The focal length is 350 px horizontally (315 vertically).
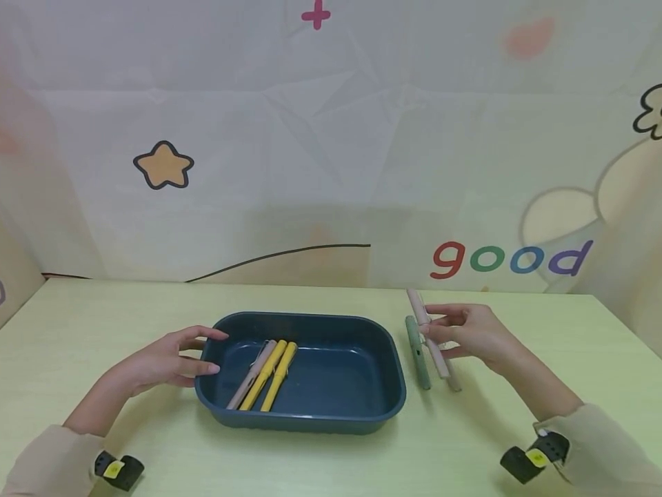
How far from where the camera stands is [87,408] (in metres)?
0.312

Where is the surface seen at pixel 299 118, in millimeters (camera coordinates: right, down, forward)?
(-46, -206, 506)

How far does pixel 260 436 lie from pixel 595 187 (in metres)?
0.620

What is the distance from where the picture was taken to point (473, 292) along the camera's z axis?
69.7cm

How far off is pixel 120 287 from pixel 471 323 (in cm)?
56.5

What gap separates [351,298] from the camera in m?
0.636

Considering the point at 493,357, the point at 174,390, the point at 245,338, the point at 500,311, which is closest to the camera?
the point at 493,357

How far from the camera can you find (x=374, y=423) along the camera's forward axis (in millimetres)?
433

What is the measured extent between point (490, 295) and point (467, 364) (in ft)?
0.710

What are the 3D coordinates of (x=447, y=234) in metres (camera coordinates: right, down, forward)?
(0.195, -0.027, 0.631)

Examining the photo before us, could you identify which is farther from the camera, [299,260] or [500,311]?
[500,311]

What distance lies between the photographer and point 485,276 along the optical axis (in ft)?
2.236

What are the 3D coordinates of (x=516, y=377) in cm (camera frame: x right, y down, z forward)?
(18.5, 14.5, 38.5)

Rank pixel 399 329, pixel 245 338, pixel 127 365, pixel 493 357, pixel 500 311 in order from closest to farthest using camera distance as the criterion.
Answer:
pixel 127 365
pixel 493 357
pixel 245 338
pixel 399 329
pixel 500 311

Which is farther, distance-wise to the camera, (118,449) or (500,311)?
(500,311)

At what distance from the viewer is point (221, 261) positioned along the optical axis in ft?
2.016

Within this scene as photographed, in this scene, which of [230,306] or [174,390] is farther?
[230,306]

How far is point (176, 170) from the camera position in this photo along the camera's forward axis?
0.518 m

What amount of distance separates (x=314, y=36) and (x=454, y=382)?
0.532 meters

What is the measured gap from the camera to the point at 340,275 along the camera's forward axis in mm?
646

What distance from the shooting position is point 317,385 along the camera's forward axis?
466 millimetres

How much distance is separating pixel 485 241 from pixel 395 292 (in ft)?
0.590

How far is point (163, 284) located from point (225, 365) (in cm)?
24.3
